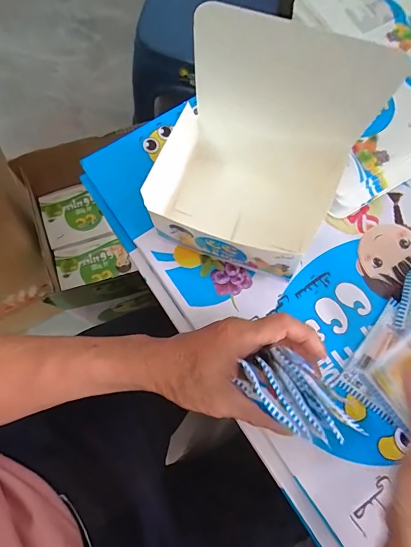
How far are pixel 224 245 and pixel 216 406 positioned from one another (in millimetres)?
136

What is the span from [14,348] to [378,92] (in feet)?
1.106

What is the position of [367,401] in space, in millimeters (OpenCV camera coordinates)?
(154, 122, 354)

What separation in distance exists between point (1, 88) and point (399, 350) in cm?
152.8

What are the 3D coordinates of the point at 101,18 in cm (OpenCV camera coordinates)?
(-35.6, -86.8, 130.0)

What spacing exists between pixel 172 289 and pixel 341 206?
0.195m

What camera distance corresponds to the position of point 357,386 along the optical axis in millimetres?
357

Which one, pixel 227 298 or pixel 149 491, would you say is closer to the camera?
pixel 227 298

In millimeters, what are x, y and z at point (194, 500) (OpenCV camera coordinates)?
(-13, 269, 434)

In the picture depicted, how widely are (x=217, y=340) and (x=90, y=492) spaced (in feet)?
0.875

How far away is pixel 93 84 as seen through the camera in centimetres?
129.1

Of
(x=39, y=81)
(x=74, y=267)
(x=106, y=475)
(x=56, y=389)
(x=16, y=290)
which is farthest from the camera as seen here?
(x=39, y=81)

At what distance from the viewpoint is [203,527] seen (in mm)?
420

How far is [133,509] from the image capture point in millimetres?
422

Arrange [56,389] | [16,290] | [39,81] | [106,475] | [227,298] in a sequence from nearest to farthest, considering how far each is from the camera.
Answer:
[56,389] → [227,298] → [106,475] → [16,290] → [39,81]

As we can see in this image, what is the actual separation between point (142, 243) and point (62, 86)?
1.181m

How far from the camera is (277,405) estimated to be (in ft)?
0.859

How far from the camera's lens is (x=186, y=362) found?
307mm

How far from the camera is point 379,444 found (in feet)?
1.125

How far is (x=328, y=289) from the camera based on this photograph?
0.386m

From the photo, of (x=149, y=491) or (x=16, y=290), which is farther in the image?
(x=16, y=290)

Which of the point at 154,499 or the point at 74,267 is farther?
the point at 74,267

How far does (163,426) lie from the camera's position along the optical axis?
0.458 meters
